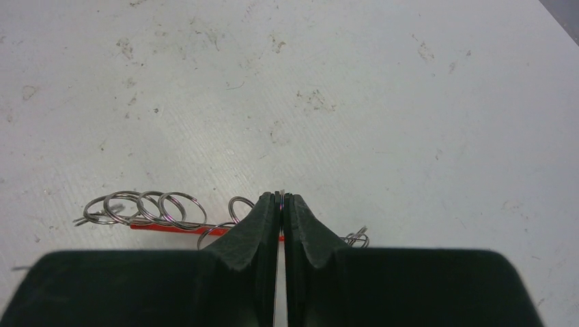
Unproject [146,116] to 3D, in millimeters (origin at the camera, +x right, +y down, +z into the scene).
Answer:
(-114, -38, 240)

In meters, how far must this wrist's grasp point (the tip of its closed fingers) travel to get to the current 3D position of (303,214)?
0.042

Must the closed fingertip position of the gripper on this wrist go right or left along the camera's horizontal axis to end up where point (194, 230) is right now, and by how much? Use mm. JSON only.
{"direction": "left", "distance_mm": 67}

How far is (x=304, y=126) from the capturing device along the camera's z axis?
0.264 metres

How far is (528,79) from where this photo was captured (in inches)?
13.16

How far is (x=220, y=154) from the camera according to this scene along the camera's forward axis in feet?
0.795

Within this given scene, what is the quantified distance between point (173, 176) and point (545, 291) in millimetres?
337

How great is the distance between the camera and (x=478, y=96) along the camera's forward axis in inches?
12.31

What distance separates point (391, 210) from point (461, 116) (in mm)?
132

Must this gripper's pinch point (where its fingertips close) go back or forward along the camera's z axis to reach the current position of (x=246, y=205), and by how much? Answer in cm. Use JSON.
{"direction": "forward", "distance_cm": 8.5}

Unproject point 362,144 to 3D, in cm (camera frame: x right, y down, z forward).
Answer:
(6.8, -1.7, 27.0)

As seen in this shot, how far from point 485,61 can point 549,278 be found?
9.00 inches

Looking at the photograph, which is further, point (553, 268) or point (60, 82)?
point (553, 268)

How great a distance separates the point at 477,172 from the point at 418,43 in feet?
0.488

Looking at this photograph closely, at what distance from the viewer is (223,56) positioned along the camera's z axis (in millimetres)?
269

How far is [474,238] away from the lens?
0.263 meters

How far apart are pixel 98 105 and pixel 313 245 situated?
0.231 metres

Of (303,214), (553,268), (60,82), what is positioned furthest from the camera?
(553,268)

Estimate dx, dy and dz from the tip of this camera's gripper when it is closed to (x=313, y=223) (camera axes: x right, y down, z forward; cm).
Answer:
(1.2, 0.2, -5.0)

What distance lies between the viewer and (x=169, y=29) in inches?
10.49

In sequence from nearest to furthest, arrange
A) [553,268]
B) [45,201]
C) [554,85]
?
[45,201]
[553,268]
[554,85]

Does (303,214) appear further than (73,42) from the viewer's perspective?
No

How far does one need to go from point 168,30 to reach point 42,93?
0.369 ft

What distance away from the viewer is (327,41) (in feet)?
0.972

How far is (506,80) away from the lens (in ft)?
1.075

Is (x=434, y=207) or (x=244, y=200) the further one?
(x=434, y=207)

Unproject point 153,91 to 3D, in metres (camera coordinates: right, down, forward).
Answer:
(-0.112, -0.060, 0.247)
